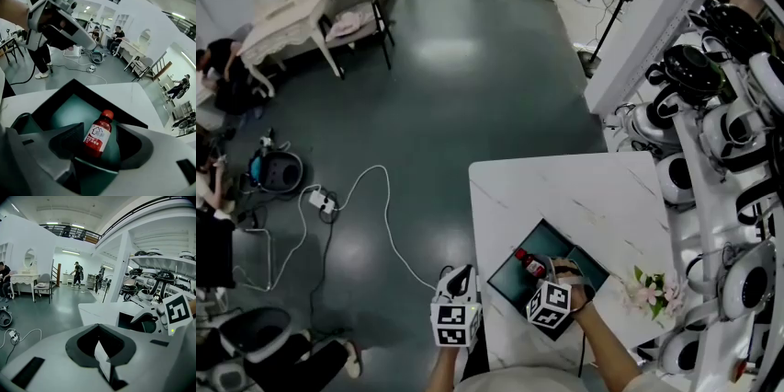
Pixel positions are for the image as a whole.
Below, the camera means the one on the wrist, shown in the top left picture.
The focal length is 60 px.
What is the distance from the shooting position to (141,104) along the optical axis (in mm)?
253

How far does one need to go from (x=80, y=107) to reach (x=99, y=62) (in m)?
1.892

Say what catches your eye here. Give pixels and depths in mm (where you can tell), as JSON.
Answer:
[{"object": "red cap", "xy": [107, 114]}, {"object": "open dark teal box", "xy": [64, 108], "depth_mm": 168}, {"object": "small bottle", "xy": [98, 136]}]

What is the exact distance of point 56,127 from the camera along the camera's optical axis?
139 mm

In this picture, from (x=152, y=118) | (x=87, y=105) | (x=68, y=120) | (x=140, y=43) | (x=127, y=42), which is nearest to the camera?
(x=68, y=120)

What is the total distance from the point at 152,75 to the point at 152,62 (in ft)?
4.843

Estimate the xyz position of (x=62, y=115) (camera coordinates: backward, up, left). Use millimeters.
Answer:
(-157, -50, 99)

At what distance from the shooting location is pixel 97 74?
4.699ft

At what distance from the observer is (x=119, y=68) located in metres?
1.866

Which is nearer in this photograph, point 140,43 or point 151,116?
point 151,116

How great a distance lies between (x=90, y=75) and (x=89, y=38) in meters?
1.333

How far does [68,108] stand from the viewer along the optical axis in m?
0.172

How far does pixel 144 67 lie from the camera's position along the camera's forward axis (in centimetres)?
137.6

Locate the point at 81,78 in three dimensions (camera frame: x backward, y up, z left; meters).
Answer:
(-1.240, 0.396, 0.340)

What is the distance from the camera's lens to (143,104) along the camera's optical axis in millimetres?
256

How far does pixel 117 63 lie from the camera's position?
2006 millimetres

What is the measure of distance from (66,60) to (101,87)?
1.730 metres

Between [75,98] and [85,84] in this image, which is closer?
[75,98]
